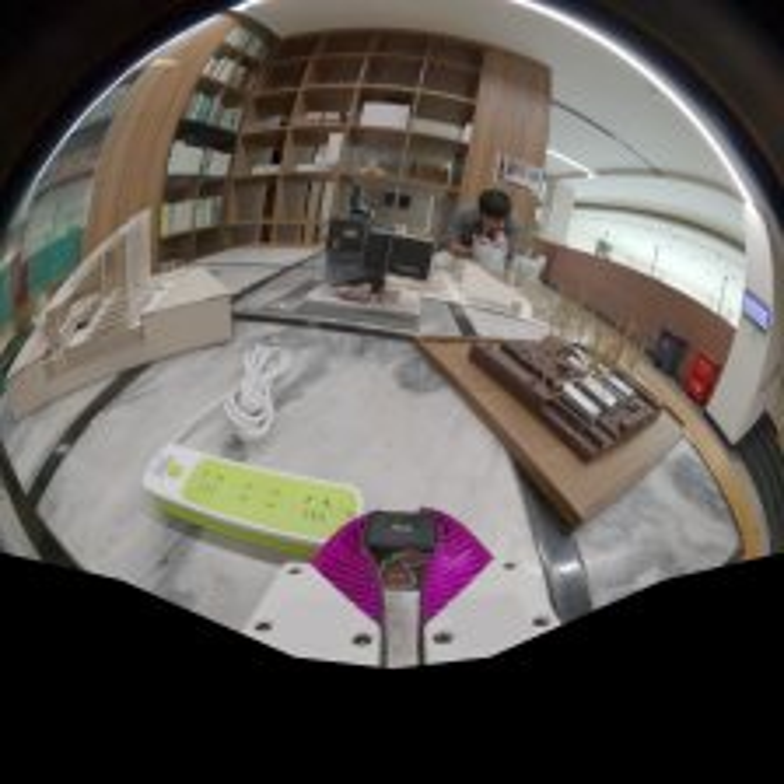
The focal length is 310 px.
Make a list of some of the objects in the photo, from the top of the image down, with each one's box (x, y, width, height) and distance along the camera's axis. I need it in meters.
1. white architectural model: [455, 259, 77, 59], 1.068 m
2. wooden board: [416, 336, 266, 192], 0.304 m
3. brown architectural model: [469, 336, 193, 126], 0.392 m
4. green white power strip: [144, 444, 220, 112], 0.209 m

